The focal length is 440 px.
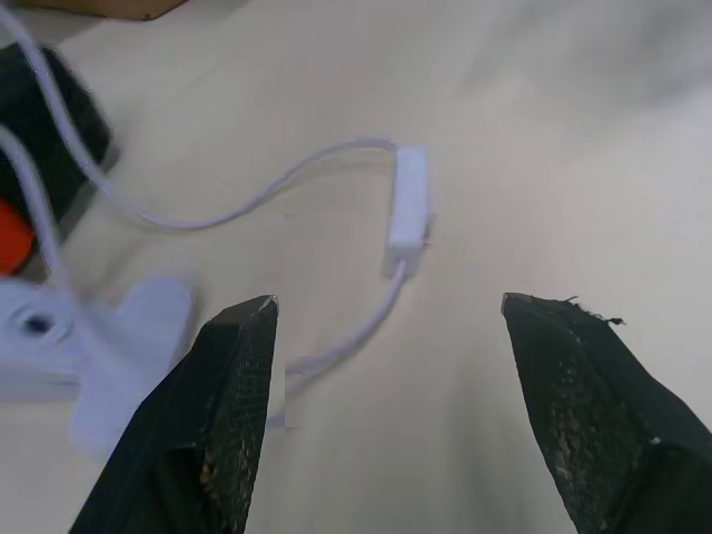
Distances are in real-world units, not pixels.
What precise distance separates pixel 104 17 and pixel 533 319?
522mm

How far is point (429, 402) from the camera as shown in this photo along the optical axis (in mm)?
144

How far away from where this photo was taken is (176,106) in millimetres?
299

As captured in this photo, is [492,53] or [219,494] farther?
[492,53]

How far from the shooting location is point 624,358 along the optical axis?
0.223ft

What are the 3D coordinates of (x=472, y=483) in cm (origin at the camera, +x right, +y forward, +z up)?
(3.3, 12.5, -6.2)

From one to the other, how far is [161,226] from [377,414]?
0.484 feet

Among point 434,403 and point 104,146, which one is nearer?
point 434,403

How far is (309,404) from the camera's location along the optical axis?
0.498 ft

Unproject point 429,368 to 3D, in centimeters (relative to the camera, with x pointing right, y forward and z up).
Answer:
(2.6, 15.2, -3.5)

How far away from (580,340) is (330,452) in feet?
0.31

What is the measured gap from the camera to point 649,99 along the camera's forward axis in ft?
0.77

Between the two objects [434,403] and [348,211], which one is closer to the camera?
[434,403]

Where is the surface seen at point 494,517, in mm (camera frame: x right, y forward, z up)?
(38, 118, -68)

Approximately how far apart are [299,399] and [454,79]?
0.715 ft

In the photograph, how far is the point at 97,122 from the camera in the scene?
25.7 cm

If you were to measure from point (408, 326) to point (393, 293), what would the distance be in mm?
17

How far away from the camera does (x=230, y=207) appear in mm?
223

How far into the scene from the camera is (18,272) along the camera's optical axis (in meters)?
0.21

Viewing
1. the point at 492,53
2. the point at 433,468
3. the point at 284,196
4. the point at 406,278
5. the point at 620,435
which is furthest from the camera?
the point at 492,53

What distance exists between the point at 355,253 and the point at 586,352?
0.428 feet

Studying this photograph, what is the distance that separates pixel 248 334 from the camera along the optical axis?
3.10 inches

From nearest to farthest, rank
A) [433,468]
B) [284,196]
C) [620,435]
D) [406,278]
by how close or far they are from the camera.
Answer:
[620,435] → [433,468] → [406,278] → [284,196]
